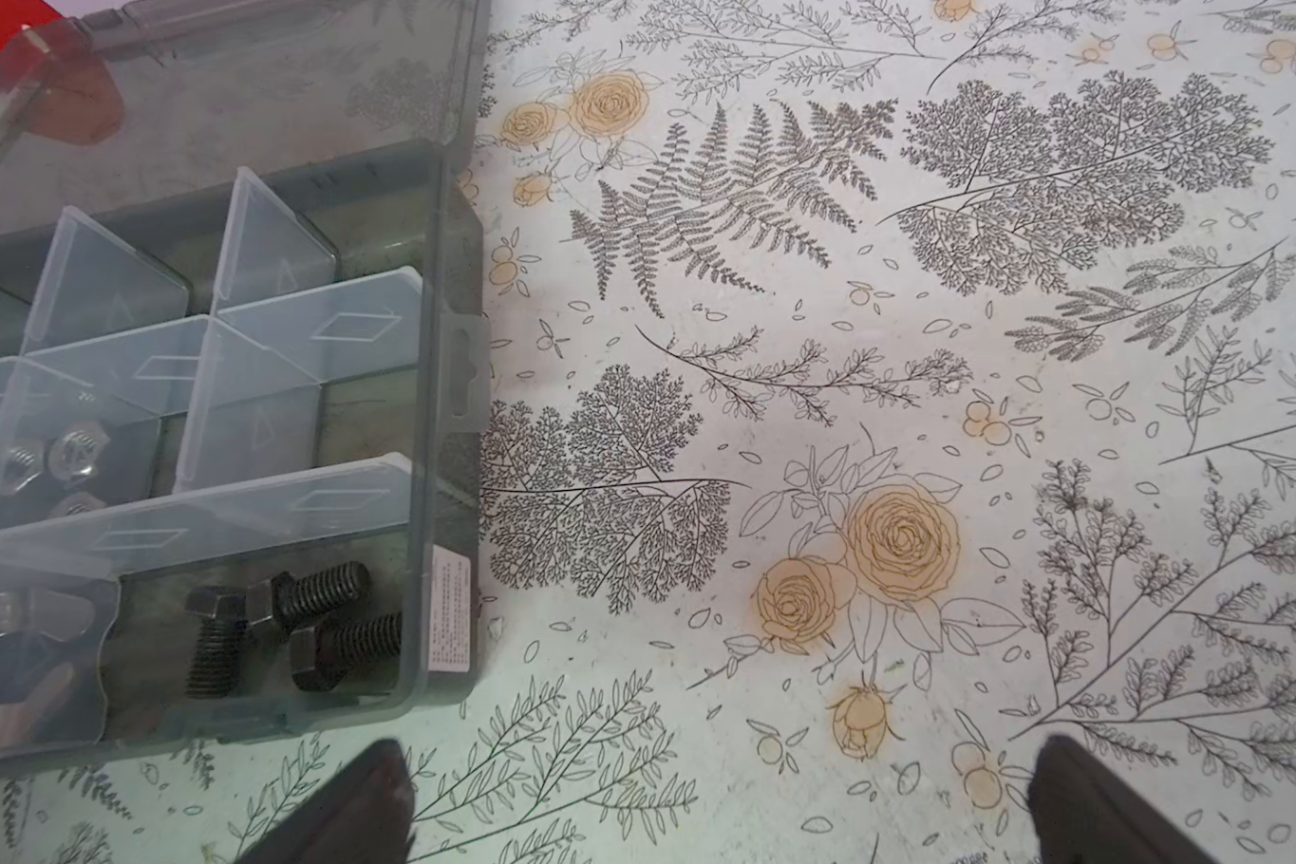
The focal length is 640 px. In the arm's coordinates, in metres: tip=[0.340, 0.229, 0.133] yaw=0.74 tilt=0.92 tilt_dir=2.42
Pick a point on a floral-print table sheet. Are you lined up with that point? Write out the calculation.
Floral-print table sheet: pixel (1065, 240)
Spot straight below the gripper: (773, 757)
Gap right in the image ~ 0.125 m
Gap up in the image ~ 0.171 m
Image right, in the arm's axes = (cos(yaw), sin(yaw)) = (cos(0.74), sin(0.74)) = (0.738, 0.674)
Image up, in the arm's axes = (-sin(yaw), cos(yaw)) = (-0.674, 0.738)
Move = gap right * image right + gap up * image up = 0.125 * (0.738, 0.674) + 0.171 * (-0.674, 0.738) = (-0.023, 0.210) m
New position = tip + move = (0.340, 0.229) + (-0.023, 0.210) = (0.317, 0.439) m
Length of the move = sqrt((-0.023)**2 + 0.210**2) = 0.211 m
Lined up (within 0.02 m)? 0.211 >= 0.02, so no
